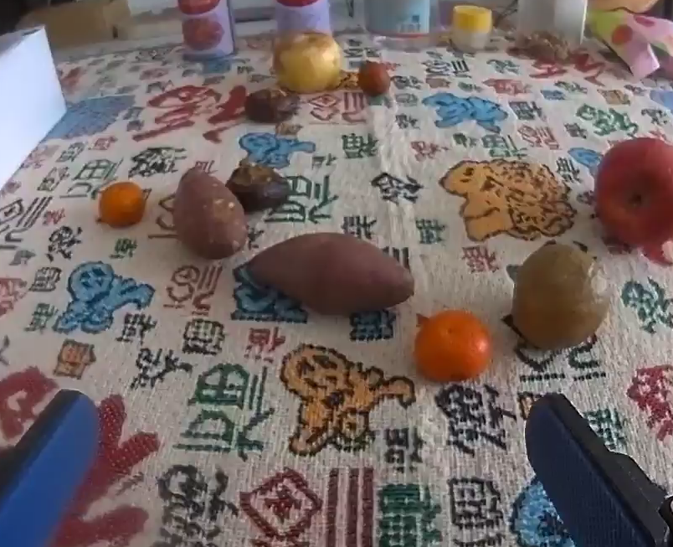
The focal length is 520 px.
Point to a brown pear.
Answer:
(559, 294)

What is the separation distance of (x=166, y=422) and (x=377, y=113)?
0.309m

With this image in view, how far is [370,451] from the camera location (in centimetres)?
20.4

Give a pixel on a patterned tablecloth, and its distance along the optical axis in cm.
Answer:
(316,499), 18.9 cm

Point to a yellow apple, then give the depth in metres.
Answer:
(308, 61), 0.434 metres

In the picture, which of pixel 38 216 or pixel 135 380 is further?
pixel 38 216

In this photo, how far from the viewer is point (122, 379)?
0.764 ft

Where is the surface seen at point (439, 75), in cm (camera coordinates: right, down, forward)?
(10.6, -19.7, 48.6)

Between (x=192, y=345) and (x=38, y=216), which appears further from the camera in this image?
(x=38, y=216)

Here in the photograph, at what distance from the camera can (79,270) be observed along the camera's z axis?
292mm

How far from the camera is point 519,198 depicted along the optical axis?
32.8cm

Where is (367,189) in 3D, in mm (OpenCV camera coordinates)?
(21, -55, 340)

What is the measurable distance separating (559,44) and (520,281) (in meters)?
0.426

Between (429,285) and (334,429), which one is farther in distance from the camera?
(429,285)

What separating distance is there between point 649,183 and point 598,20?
41.0 cm

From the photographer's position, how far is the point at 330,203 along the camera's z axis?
332 millimetres

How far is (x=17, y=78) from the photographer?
14.84 inches

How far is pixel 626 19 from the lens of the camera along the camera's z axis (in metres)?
0.497

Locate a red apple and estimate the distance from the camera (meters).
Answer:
(644, 202), 0.255 meters

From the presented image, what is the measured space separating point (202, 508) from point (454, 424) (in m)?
0.110

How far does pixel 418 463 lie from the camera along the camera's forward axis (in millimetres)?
198
